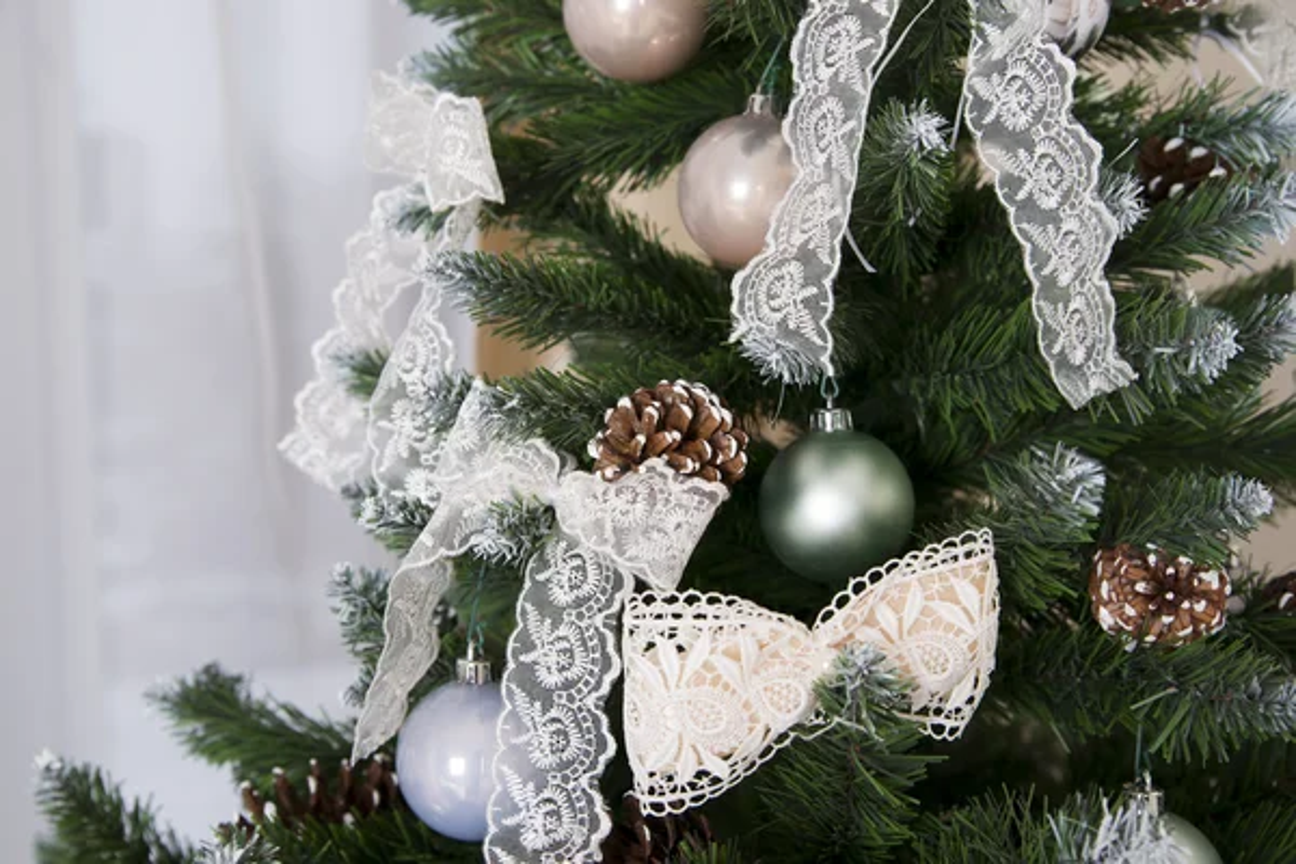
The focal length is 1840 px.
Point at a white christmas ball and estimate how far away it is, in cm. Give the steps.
Pixel: (735, 184)
Edge pixels: (713, 258), (761, 96)
Size in the image = √((761 - 713)² + (258 - 96)²) = 169 px
True size ≈ 6.6 cm
Depth = focal length × true size / size in the image = 1840 × 6.6 / 169 = 71.9 cm
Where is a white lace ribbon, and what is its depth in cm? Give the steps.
Pixel: (381, 277)
Edge pixels: (346, 484), (441, 96)
Size in the image = √((441 - 346)² + (484 - 96)²) = 399 px
True size ≈ 17.3 cm
Depth = focal length × true size / size in the image = 1840 × 17.3 / 399 = 79.8 cm
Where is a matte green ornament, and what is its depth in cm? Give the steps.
Pixel: (837, 502)
Edge pixels: (828, 582), (845, 411)
Size in the image = √((845 - 828)² + (582 - 411)²) = 172 px
True size ≈ 6.5 cm
Depth = focal length × true size / size in the image = 1840 × 6.5 / 172 = 69.5 cm
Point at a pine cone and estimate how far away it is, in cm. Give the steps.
Pixel: (325, 798)
Edge pixels: (245, 806), (396, 785)
Size in the image = √((396 - 245)² + (806 - 785)²) = 152 px
True size ≈ 6.6 cm
Depth = focal length × true size / size in the image = 1840 × 6.6 / 152 = 79.9 cm
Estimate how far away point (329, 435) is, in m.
0.84
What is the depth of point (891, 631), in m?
0.67
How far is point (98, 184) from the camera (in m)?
1.03
